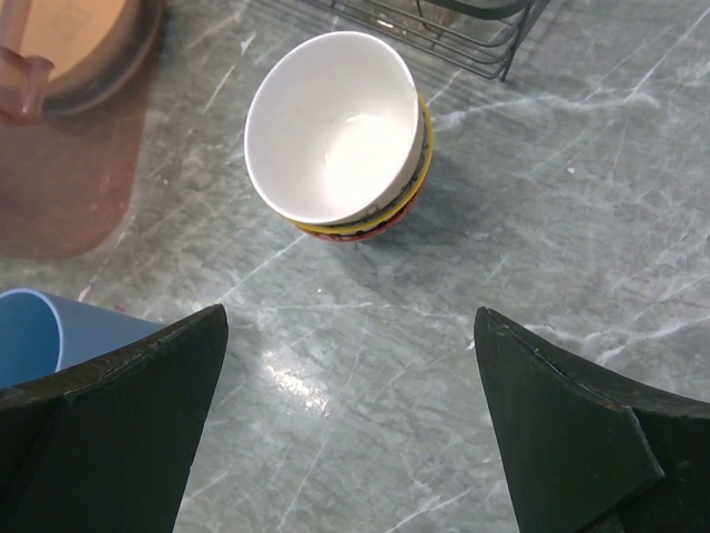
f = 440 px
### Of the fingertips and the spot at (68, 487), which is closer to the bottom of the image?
The spot at (68, 487) is closer to the bottom edge than the fingertips.

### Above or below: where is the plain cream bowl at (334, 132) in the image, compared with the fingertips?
The plain cream bowl at (334, 132) appears above the fingertips in the image.

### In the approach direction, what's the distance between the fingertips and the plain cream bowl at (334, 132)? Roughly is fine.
Counting only the direction the gripper points, the plain cream bowl at (334, 132) is ahead of the jaw tips by 20 centimeters.

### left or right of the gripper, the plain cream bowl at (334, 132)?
Relative to my fingers, the plain cream bowl at (334, 132) is on my left.

